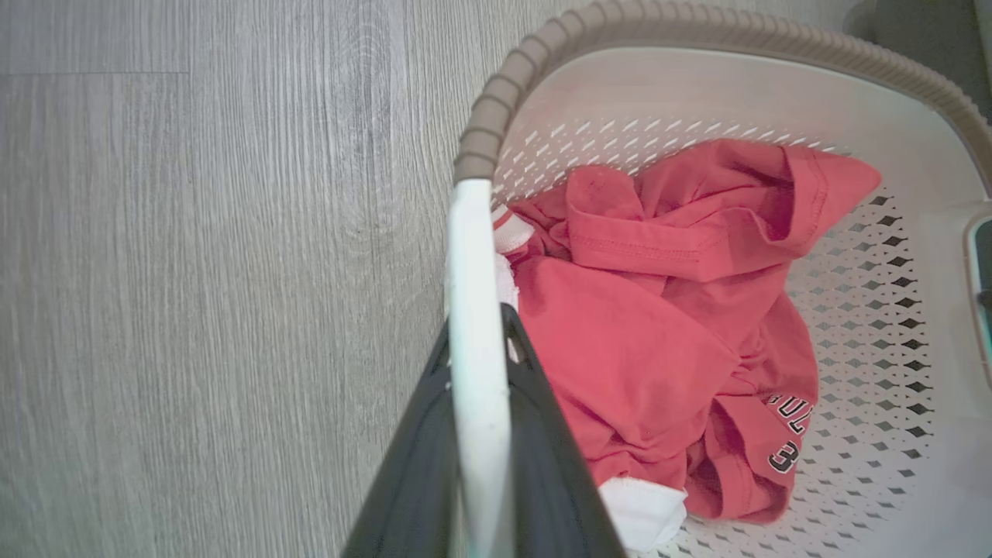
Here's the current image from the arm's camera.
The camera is 25.0 cm above the floor.
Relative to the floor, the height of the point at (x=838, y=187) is 12.5 cm.
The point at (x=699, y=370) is 9.3 cm above the floor.
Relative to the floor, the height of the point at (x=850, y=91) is 14.7 cm.
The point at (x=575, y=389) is 8.8 cm above the floor.
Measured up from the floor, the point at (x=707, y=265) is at 9.2 cm.
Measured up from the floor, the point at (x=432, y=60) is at 0.0 cm.
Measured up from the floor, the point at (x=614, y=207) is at 8.5 cm.
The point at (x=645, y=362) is 8.9 cm above the floor.
